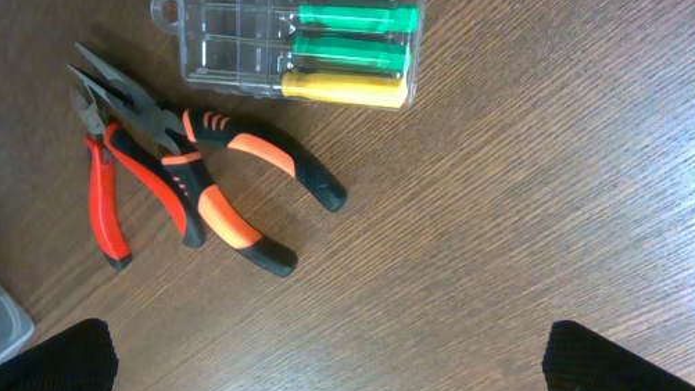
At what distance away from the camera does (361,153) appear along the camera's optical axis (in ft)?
0.730

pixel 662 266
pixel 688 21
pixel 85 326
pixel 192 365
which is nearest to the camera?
pixel 85 326

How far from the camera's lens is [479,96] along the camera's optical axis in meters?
0.201

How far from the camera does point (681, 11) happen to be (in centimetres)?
17.5

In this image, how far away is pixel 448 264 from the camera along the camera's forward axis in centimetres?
23.0

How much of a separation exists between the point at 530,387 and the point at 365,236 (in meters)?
0.116

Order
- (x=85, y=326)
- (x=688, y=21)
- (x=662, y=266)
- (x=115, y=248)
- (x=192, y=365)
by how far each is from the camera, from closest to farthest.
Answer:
(x=85, y=326) < (x=688, y=21) < (x=662, y=266) < (x=115, y=248) < (x=192, y=365)

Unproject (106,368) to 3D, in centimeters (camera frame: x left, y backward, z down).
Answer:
(5.0, -9.2, 3.6)

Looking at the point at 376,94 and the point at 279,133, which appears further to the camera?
the point at 279,133

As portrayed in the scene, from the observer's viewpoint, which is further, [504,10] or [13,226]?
[13,226]

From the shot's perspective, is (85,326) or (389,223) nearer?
(85,326)

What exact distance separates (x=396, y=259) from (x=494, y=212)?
0.055 meters

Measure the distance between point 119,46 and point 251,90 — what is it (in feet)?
0.274

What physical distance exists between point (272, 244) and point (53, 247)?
163mm

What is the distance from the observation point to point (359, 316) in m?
0.252

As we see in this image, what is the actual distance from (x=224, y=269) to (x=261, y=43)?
0.131 m

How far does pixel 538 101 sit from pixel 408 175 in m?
0.066

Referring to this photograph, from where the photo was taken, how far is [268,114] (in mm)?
227

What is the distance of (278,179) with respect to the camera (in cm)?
23.7

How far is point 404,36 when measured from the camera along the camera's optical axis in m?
0.191

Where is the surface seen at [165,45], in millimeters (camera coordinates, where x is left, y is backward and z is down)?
(95, -228, -79)

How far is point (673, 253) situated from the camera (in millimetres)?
204

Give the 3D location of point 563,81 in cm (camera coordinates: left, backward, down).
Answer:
(-9.1, -19.2, -4.9)
